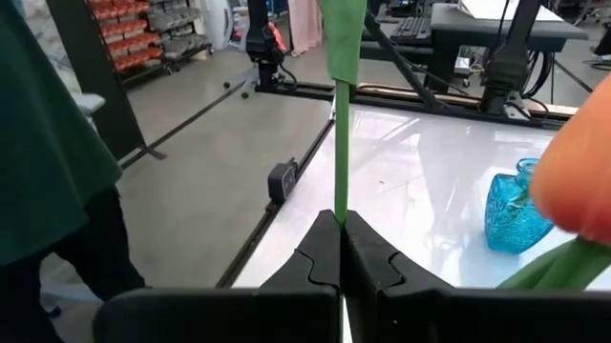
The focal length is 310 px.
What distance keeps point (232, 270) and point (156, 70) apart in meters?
4.146

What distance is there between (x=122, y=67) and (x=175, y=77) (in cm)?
64.1

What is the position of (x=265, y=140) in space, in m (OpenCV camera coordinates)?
(-0.355, -0.286, 2.567)

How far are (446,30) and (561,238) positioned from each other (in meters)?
0.860

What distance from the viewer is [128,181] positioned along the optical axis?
2.089 meters

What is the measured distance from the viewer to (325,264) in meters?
0.068

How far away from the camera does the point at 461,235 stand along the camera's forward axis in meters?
0.452

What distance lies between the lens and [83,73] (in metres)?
1.853

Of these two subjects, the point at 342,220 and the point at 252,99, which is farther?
the point at 252,99

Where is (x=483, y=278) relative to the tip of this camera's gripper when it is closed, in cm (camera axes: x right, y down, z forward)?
(21.5, 11.5, 28.4)

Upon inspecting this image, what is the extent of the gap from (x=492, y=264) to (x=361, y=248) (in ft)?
1.381

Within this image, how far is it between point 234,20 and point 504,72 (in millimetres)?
2797

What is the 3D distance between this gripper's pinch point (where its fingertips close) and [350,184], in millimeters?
453

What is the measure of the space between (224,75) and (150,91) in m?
0.911

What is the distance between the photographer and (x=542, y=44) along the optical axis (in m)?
1.019

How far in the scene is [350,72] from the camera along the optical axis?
0.284 ft

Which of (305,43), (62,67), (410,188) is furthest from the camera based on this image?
(305,43)

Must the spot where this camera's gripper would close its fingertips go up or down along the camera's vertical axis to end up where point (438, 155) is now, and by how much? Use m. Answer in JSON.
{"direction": "up", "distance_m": 0.058}

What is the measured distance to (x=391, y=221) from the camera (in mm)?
479

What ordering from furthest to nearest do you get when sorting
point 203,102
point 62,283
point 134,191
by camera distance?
1. point 203,102
2. point 134,191
3. point 62,283

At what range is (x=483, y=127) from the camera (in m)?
0.732

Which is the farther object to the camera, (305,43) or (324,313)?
(305,43)

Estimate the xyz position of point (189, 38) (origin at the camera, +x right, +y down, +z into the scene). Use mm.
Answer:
(-1669, -1913, 4286)

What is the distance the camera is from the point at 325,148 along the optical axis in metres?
0.661

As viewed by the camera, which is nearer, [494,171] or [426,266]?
[426,266]

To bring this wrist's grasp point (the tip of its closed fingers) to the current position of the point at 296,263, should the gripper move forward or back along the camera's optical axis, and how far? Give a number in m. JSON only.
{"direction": "back", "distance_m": 0.041}

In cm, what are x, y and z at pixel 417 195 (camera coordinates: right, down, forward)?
(18.7, 3.6, 52.8)
